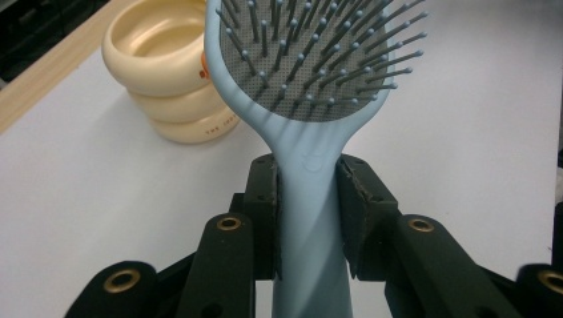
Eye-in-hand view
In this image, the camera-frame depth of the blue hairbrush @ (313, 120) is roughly 86 mm.
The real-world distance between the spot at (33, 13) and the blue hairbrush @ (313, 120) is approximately 2182 mm.
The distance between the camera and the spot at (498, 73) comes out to 294 mm.
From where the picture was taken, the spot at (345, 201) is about 84 mm away.
